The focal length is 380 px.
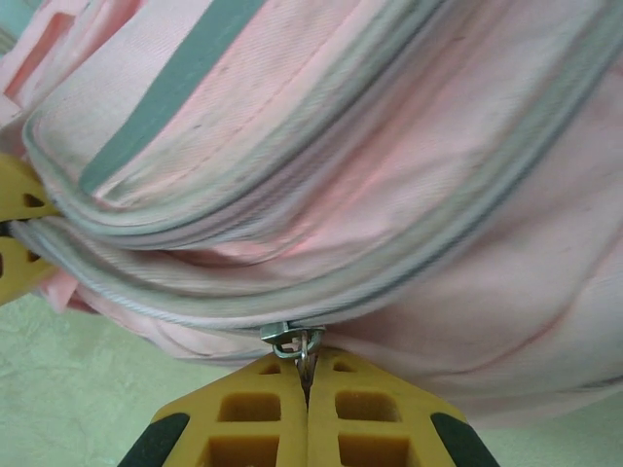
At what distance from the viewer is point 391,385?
0.074m

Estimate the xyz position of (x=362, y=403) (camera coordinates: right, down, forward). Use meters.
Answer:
(0.010, 0.033, 0.073)

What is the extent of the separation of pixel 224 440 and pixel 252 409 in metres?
0.014

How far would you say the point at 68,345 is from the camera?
0.279m

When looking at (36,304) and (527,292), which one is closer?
(527,292)

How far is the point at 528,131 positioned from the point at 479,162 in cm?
1.3

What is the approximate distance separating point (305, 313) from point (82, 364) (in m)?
0.250

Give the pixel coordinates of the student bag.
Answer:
(389, 146)

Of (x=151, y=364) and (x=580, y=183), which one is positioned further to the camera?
(x=151, y=364)

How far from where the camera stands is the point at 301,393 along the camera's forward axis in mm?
71

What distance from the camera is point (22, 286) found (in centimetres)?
12.9

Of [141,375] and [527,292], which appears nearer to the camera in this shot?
[527,292]

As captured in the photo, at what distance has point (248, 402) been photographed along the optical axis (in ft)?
0.240

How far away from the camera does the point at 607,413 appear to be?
0.148m

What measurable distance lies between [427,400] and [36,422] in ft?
1.000

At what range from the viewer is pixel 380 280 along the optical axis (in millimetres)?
85

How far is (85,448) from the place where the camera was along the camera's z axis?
0.787 ft

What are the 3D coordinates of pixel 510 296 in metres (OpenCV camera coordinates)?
(0.050, 0.016, 0.095)
